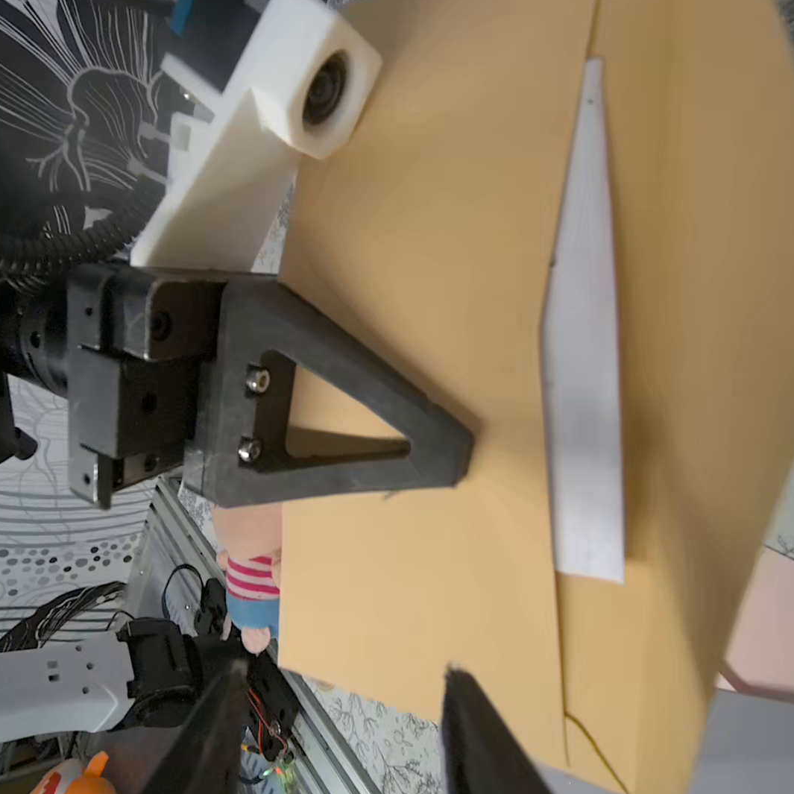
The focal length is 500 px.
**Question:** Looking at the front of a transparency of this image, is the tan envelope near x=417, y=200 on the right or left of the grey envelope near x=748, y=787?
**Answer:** Left

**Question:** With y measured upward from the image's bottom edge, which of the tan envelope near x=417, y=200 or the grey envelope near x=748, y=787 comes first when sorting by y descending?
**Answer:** The tan envelope

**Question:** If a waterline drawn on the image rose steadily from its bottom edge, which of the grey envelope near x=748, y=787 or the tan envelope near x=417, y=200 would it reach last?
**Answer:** The tan envelope

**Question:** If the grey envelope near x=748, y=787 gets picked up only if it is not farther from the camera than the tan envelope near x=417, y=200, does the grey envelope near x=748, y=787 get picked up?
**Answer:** No

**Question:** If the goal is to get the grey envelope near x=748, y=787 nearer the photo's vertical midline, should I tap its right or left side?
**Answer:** Right

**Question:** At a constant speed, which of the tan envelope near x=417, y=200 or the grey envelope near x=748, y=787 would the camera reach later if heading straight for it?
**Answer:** The grey envelope

